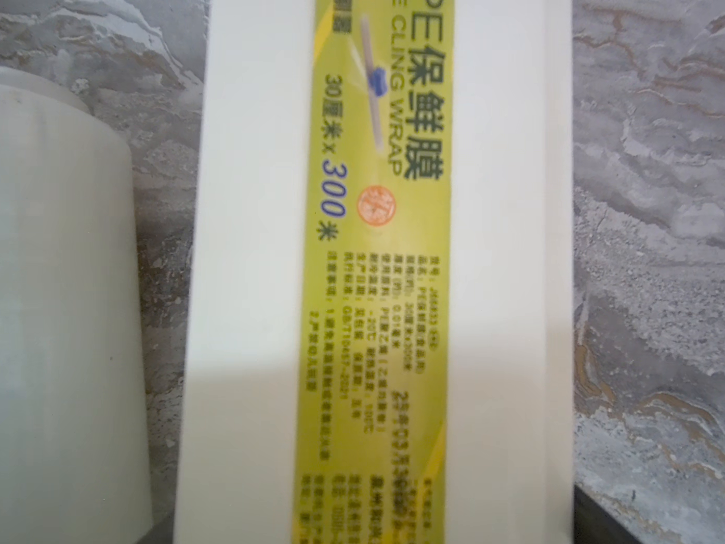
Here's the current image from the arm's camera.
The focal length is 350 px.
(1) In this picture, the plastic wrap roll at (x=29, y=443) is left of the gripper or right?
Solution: Left.
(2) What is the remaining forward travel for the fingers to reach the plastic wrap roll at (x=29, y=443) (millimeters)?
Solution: 23 millimeters.
